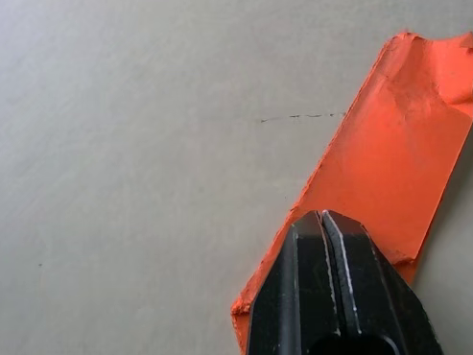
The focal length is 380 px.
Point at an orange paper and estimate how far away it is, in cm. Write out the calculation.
Pixel: (392, 177)
Edges: (314, 170), (426, 236)
Span in pixels = sqrt((426 - 314)^2 + (236 - 170)^2) = 130 px
Actual span: about 3.7 cm
Depth = focal length * actual span / span in pixels = 380 * 3.7 / 130 = 10.8 cm
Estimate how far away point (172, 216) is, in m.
0.113
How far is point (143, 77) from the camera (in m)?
0.140
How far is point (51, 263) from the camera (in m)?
0.108
